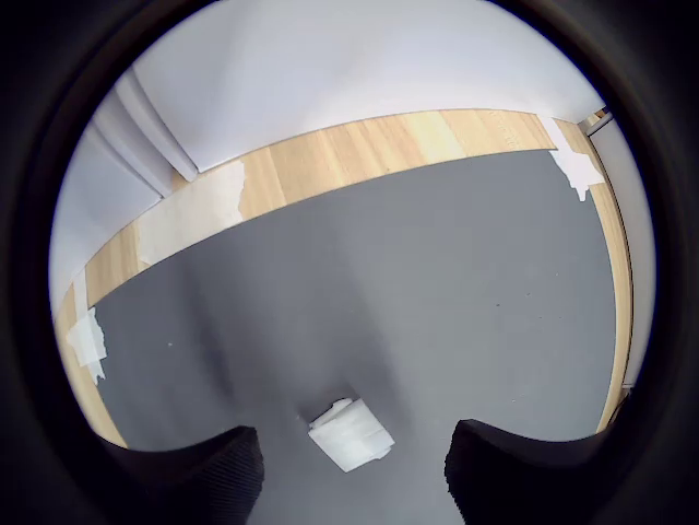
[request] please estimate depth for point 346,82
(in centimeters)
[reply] around 9.2 cm
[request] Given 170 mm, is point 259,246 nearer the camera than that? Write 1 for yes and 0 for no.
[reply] 1
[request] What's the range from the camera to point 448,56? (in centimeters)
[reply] around 8.1 cm
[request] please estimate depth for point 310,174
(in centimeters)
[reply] around 12.2 cm
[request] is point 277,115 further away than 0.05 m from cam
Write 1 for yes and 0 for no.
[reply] 1
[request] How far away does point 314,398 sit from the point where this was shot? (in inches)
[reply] around 4.3 in
